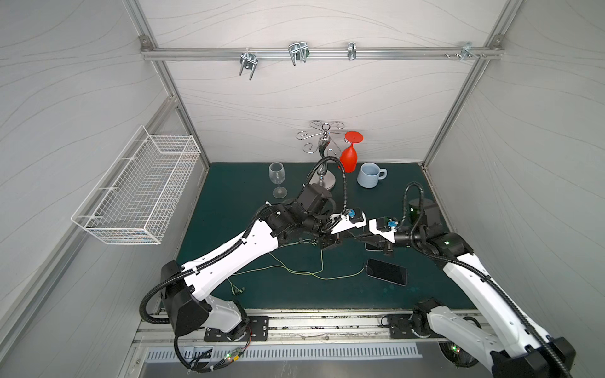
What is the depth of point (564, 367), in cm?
36.3
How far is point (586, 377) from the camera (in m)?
0.564
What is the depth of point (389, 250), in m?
0.611
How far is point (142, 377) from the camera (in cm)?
68.5
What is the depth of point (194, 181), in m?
1.196
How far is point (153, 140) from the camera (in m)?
0.788
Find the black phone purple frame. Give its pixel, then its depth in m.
(373, 269), 0.882 m
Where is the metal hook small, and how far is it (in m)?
(351, 52), 0.799 m
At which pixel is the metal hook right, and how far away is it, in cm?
(466, 49), 78.0 cm
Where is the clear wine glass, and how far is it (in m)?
(276, 170), 0.990 m
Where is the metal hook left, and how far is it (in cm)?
(248, 60), 81.4 cm
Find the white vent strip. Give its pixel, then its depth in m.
(151, 352), 0.713 m
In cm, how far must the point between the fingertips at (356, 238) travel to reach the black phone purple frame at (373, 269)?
27.5
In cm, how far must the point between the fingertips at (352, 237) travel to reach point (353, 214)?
13.9
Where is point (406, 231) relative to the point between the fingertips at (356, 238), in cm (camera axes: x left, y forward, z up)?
-12.1, -6.7, 3.6
